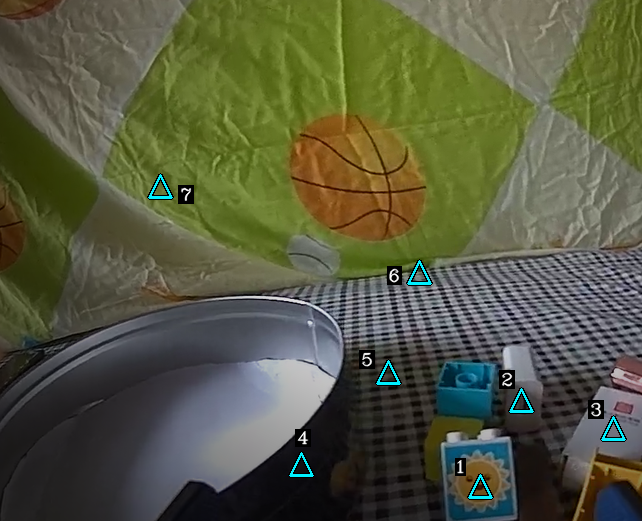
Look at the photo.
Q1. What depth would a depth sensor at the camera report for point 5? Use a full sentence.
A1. The range from the camera to point 5 is 0.344 metres.

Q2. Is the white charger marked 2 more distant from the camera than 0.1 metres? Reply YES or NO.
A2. YES

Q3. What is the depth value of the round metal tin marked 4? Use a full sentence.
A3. The camera sees the round metal tin marked 4 at a depth of 0.175 metres.

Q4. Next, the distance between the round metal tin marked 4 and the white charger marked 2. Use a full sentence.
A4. A straight line from the round metal tin marked 4 to the white charger marked 2 would be 0.145 metres long.

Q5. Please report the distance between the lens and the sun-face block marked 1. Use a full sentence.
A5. The z-distance from the camera to the sun-face block marked 1 is 0.168 metres.

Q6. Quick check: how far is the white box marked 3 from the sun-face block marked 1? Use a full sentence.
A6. As the crow flies, the white box marked 3 to the sun-face block marked 1 is 0.090 metres.

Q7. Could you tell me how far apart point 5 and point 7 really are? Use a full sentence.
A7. Measured in 3D, the distance from point 5 to point 7 is 0.364 metres.

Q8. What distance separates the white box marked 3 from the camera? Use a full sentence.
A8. The distance from the camera to the white box marked 3 is 0.190 metres.

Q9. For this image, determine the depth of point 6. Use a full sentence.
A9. The estimated depth of point 6 from the camera is 0.576 metres.

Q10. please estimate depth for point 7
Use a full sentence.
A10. Point 7 is at a depth of 0.530 metres.

